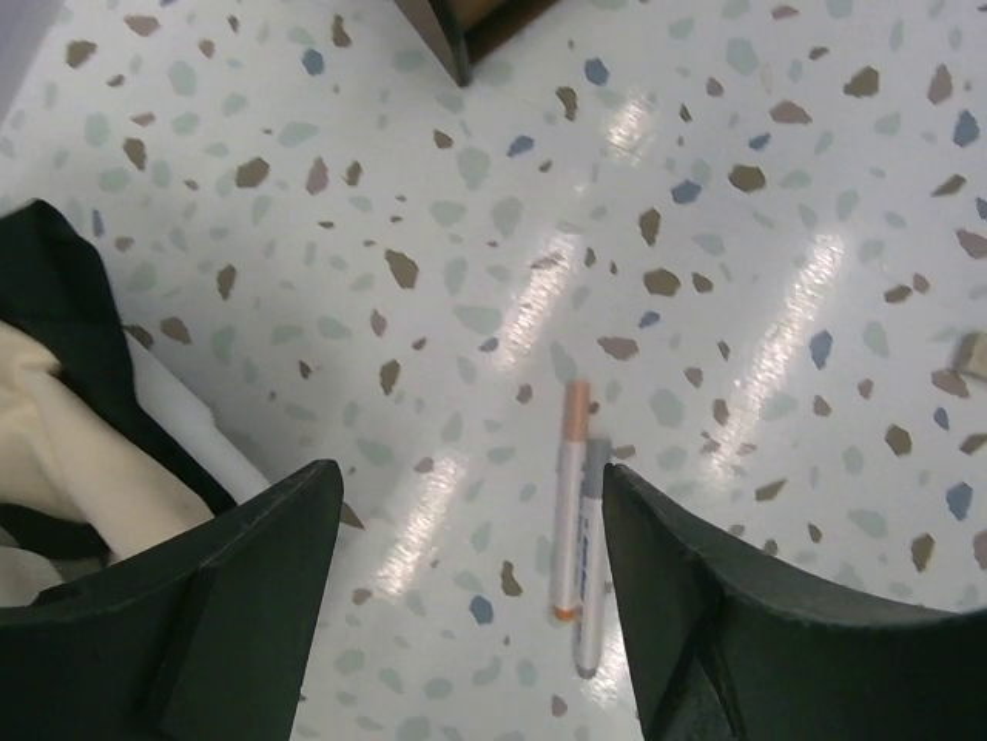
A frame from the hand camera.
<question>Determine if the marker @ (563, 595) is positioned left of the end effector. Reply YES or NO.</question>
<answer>NO</answer>
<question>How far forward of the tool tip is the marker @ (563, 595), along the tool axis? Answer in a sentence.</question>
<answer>Projected onto the approach axis, the distance from the fingertips to the marker @ (563, 595) comes to 1.6 inches.</answer>
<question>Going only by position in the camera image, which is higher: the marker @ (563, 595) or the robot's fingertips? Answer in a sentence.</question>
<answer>The robot's fingertips are higher in the camera image.</answer>
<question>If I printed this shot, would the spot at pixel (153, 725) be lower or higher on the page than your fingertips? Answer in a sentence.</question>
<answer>The spot at pixel (153, 725) is lower in the shot.</answer>
